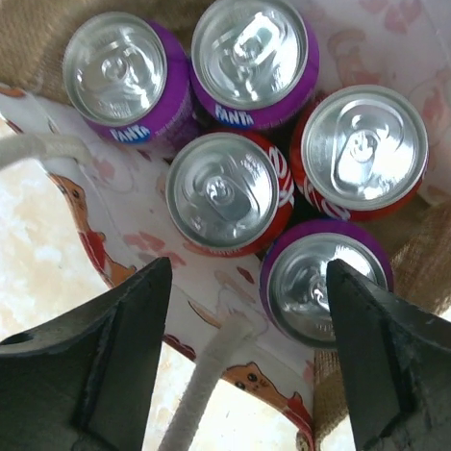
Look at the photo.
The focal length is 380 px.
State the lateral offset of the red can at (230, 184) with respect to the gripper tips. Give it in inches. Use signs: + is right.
-0.4
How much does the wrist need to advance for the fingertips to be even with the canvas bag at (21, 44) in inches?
3.1
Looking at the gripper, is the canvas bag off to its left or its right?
left
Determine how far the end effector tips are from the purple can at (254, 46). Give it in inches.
4.0
